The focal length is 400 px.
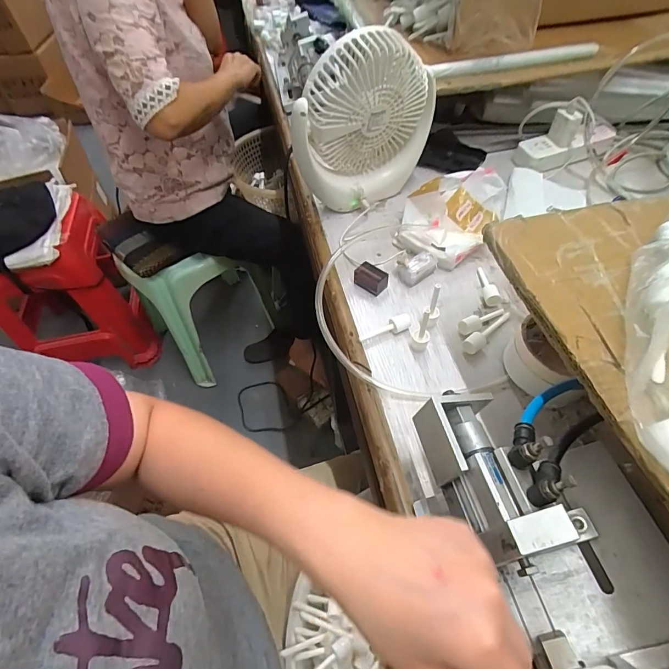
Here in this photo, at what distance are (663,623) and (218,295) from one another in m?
1.491

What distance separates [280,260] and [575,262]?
71.6 cm

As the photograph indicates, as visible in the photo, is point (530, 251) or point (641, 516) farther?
point (530, 251)

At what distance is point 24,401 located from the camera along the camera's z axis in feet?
0.680

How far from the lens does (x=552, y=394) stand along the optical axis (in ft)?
1.048

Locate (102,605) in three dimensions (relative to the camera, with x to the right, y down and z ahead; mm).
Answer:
(-109, 127, 187)

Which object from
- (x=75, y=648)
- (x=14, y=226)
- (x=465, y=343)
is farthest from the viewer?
(x=14, y=226)

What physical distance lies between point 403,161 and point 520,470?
18.57 inches

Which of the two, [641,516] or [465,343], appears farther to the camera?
[465,343]

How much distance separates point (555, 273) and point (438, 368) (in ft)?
0.515

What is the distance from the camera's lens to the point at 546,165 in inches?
24.86

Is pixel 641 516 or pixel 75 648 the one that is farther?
pixel 641 516

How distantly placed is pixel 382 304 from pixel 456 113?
18.92 inches

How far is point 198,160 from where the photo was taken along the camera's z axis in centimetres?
84.8

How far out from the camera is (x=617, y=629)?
0.263 m

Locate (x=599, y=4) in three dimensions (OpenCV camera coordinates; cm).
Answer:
(43.5, -54.1, 65.5)

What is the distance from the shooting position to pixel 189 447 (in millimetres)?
285

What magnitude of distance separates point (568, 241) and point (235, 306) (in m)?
1.286

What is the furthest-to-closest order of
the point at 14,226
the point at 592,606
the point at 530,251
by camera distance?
the point at 14,226, the point at 530,251, the point at 592,606

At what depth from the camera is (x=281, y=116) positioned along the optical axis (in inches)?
30.38

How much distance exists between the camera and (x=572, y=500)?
312 millimetres

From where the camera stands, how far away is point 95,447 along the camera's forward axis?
24.2 cm

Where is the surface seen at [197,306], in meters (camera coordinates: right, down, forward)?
(-0.529, -0.109, 1.542)
